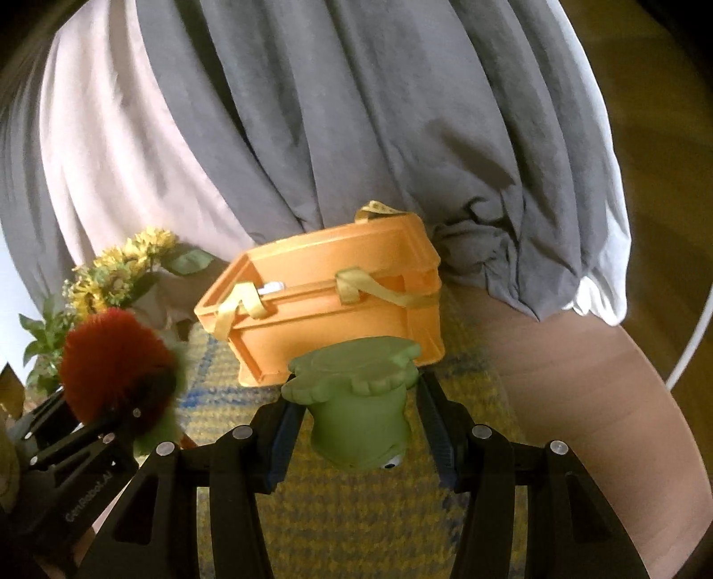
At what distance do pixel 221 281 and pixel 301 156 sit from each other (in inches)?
9.41

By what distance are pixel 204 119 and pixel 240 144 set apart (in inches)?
3.42

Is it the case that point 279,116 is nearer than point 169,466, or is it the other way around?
point 169,466

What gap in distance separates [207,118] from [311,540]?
0.573m

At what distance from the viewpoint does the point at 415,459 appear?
9.37 inches

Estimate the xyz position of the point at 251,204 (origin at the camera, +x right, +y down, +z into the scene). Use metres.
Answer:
(-0.190, -0.179, 0.429)

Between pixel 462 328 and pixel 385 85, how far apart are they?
1.299ft

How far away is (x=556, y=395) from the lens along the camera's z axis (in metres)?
0.250

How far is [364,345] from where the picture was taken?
122 mm

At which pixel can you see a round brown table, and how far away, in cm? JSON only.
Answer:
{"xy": [579, 379], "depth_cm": 25.4}

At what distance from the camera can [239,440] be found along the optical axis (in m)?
0.067

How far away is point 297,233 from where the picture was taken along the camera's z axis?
1.559 feet

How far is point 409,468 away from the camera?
0.758 feet

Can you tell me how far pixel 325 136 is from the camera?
0.346m

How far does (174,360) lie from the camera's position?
119 mm

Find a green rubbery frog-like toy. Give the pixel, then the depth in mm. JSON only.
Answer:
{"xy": [359, 401], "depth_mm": 86}

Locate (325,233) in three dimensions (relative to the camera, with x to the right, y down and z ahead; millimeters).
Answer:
(-55, -117, 421)

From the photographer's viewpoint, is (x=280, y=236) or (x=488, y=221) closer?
(x=488, y=221)

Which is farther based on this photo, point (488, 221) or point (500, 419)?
point (488, 221)
